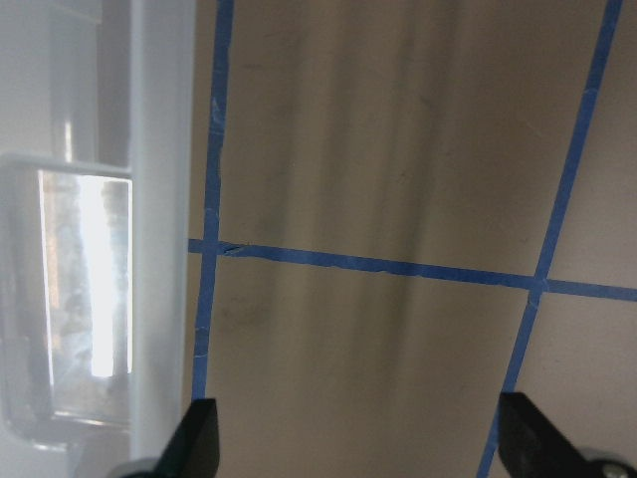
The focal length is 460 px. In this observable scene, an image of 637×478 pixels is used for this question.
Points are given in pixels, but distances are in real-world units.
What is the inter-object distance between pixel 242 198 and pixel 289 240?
0.138ft

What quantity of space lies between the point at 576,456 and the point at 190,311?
0.860 feet

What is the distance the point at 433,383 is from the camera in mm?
354

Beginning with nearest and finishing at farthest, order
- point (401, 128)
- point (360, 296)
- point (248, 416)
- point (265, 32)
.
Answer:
point (265, 32) → point (401, 128) → point (360, 296) → point (248, 416)

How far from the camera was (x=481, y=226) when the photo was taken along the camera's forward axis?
320 millimetres

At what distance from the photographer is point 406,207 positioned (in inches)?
12.33

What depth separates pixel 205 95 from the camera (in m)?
0.284

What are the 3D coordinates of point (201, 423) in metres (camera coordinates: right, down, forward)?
(-0.033, 0.051, 0.128)

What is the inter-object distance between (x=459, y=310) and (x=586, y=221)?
108 mm

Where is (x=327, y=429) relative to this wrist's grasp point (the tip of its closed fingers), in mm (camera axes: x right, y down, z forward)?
(-6, 91, 200)

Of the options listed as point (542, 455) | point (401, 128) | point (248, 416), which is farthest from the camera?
point (248, 416)

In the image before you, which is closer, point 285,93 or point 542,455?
point 542,455

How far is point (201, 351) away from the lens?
1.094ft

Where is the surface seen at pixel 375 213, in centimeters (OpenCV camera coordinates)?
(3.7, -1.7, 31.3)

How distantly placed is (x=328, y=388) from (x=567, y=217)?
0.694ft

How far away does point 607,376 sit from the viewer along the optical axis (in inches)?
14.24

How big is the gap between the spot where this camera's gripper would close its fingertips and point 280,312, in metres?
0.174

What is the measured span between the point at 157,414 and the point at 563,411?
31.6 cm

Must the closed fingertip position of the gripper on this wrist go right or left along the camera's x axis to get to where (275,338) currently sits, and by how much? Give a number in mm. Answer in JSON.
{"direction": "left", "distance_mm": 45}

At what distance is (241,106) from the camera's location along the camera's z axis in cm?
28.8

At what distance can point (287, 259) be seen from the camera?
0.318 metres

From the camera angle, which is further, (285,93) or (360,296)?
(360,296)

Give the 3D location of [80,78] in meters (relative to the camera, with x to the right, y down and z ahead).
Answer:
(-0.144, -0.096, 0.276)

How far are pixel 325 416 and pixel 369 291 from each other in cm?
10.8

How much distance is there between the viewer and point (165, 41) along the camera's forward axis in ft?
0.898

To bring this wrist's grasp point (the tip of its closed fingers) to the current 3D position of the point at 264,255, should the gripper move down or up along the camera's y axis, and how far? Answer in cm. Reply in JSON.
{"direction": "up", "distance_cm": 4.6}

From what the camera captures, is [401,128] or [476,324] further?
[476,324]
